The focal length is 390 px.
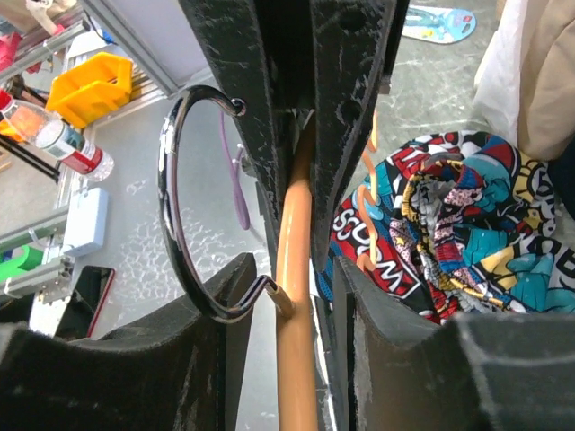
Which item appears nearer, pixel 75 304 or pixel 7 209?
pixel 75 304

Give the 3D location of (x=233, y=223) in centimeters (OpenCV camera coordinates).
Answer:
(-8.6, 1.2, 62.7)

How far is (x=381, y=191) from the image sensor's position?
519 mm

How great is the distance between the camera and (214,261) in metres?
0.61

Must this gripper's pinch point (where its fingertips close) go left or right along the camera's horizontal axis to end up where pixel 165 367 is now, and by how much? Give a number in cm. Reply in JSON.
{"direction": "left", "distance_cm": 2.1}

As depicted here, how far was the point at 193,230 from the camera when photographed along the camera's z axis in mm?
654

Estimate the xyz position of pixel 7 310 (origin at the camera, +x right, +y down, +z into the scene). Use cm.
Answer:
(-55.2, 18.7, 79.6)

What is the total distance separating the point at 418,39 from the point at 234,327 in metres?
0.68

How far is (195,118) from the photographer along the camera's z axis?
0.78 m

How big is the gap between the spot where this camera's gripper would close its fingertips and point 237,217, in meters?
0.49

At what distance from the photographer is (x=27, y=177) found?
7.873 ft

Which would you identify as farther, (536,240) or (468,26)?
(468,26)

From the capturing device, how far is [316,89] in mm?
124

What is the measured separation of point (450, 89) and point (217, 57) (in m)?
0.56

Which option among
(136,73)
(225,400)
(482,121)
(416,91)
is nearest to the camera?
(225,400)

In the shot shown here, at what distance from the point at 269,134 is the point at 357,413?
95 millimetres

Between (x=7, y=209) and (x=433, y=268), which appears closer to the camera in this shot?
(x=433, y=268)

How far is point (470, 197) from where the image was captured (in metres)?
0.42

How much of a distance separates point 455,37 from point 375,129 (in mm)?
214

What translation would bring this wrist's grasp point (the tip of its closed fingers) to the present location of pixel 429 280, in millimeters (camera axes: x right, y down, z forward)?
(150, 52, 263)

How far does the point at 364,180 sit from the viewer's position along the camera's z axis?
569 mm

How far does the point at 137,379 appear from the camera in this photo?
0.166 feet

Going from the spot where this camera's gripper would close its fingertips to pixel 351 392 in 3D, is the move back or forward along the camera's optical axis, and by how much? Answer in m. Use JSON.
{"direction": "back", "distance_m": 0.069}

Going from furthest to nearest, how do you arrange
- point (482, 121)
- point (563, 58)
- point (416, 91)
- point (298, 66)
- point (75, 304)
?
point (75, 304), point (416, 91), point (482, 121), point (563, 58), point (298, 66)

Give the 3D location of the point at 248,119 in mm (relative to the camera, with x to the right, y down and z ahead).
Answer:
(-13, -33, 136)

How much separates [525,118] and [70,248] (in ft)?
2.41

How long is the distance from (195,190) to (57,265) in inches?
11.08
